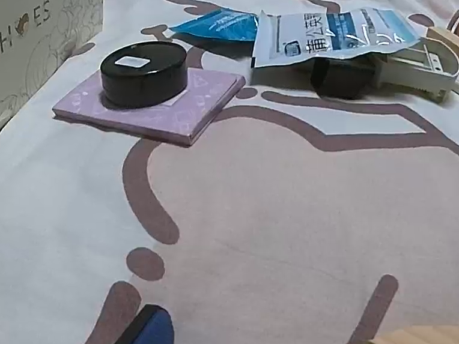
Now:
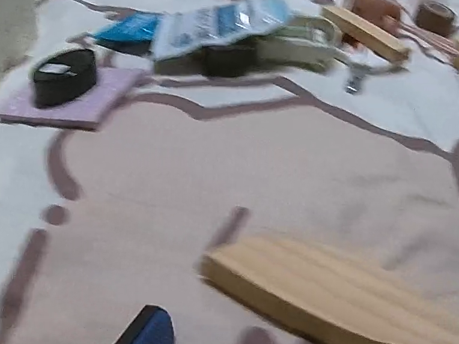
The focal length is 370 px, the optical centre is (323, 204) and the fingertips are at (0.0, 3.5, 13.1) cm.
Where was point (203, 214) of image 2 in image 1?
[345, 282]
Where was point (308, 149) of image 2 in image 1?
[451, 201]
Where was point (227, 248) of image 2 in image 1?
[391, 335]
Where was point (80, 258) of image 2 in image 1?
[186, 329]
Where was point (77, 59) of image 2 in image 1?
[160, 53]
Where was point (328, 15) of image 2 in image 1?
[440, 39]
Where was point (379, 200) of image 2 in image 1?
out of view
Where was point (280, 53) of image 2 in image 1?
[400, 78]
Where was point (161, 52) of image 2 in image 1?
[264, 59]
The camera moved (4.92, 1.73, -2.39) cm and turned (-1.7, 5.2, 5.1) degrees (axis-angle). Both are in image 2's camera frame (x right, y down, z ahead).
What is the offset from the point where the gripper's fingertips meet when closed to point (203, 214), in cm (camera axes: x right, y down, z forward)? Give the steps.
Same point in image 1: (345, 282)
Lens distortion: small
Corrected for the turn = (345, 282) rotated by (1.7, -5.2, -5.1) degrees = (318, 270)
Disparity in x = 318 − 203 = 115 px
Pixels from centre = 318 − 323 = -5 px
Depth = (focal length × move right − pixels from centre × move ahead) ÷ disparity = (370 × 4.92 − (-5) × (-2.39)) ÷ 115 = (1820.4 − 11.95) ÷ 115 = 1808.45 ÷ 115 = 15.7 cm
Right of the camera ≈ -5.3 cm
Down from the camera ≈ 0.4 cm
From the fingertips = (right, down, depth) − fingertips = (-5.3, 0.4, 15.7) − (0.0, 3.5, 13.1) = (-5.3, -3.1, 2.6) cm
If I closed now, would that point be between the fingertips? no
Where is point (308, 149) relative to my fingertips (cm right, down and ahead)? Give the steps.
Same point in image 1: (451, 201)
Lens distortion: small
Corrected for the turn = (451, 201) rotated by (1.7, -5.2, -5.1) degrees = (413, 181)
Disparity in x = 413 − 308 = 105 px
Pixels from centre = 413 − 323 = 90 px
Depth = (focal length × move right − pixels from centre × move ahead) ÷ disparity = (370 × 4.92 − 90 × (-2.39)) ÷ 105 = (1820.4 − (-215.1)) ÷ 105 = 2035.5 ÷ 105 = 19.4 cm
Right of the camera = (x − centre x) × depth ÷ focal length = (308 − 323) × 19.4 ÷ 370 = -0.8 cm
Down from the camera = (y − centre y) × depth ÷ focal length = (149 − 204) × 19.4 ÷ 370 = -2.9 cm
From the fingertips = (right, down, depth) − fingertips = (-0.8, -2.9, 19.4) − (0.0, 3.5, 13.1) = (-0.8, -6.4, 6.3) cm
If I closed now, would that point be between the fingertips? no
